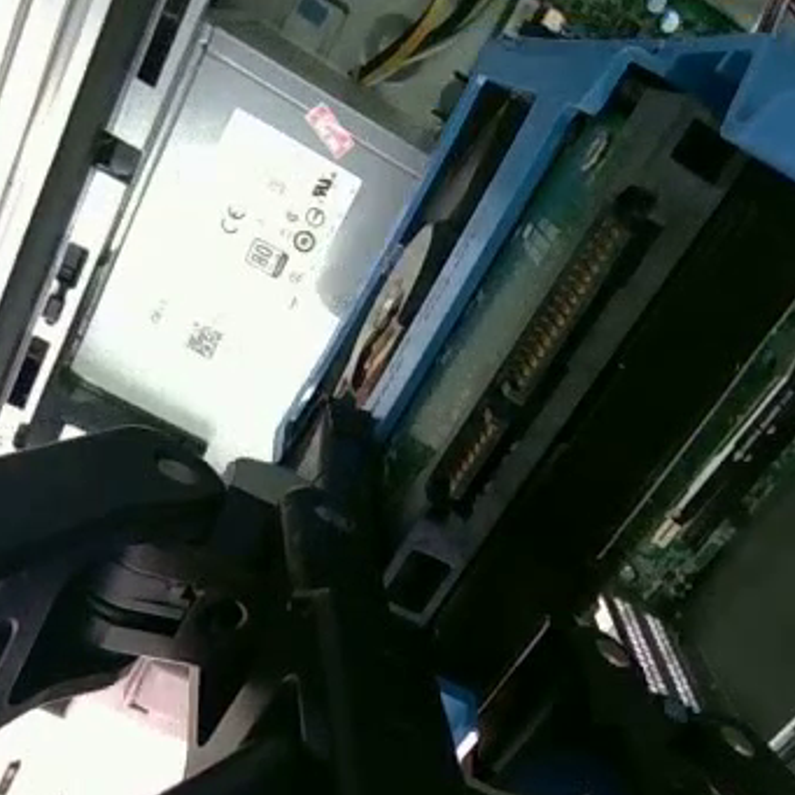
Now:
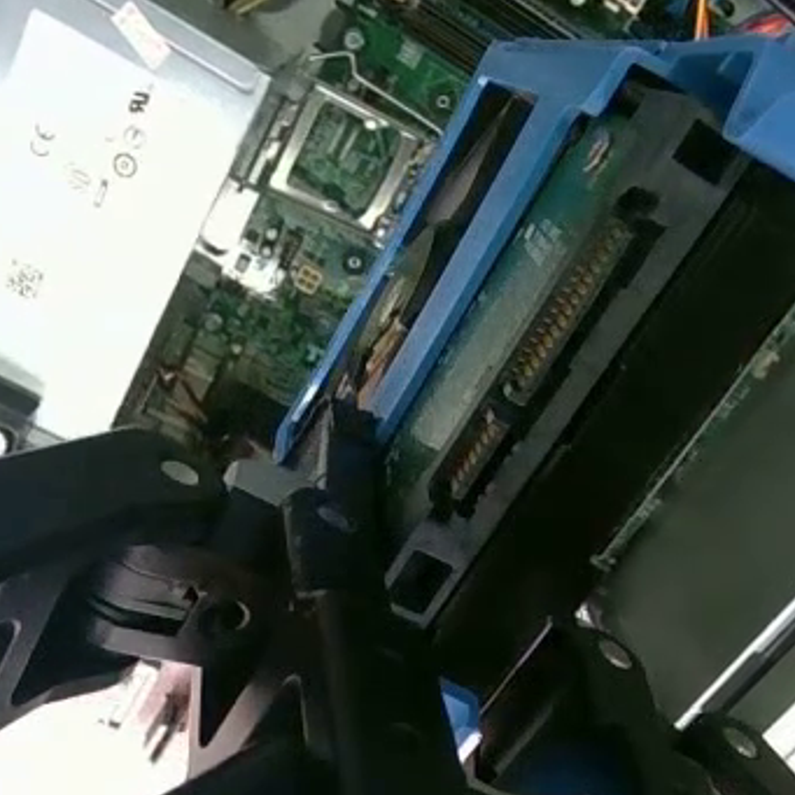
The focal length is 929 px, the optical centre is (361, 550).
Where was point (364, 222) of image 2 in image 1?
hidden
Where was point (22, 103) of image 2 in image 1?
[217, 188]
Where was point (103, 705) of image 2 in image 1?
hidden
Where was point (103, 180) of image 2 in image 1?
[284, 254]
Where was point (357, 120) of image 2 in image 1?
hidden
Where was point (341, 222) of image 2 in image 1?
hidden
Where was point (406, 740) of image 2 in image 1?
on the gripper
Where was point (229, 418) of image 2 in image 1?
hidden
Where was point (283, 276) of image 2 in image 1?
hidden
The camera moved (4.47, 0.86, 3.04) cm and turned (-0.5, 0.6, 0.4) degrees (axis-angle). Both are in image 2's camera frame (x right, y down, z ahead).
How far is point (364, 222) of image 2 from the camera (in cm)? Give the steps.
Match in image 1: hidden, so can't triangulate
Depth by eye ≈ 39.7 cm
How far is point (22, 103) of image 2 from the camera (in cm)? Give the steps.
Match in image 1: (217, 188)
Lens distortion: small
Corrected for the turn = (217, 188) rotated by (0.5, -0.6, -0.4) degrees = (204, 179)
Disparity in x = 204 − 22 = 182 px
Pixels from centre = 204 − 361 = -157 px
Depth = (focal length × move right − pixels from centre × move ahead) ÷ disparity = (929 × 4.47 − (-157) × 3.04) ÷ 182 = (4152.63 − (-477.28)) ÷ 182 = 4629.91 ÷ 182 = 25.4 cm
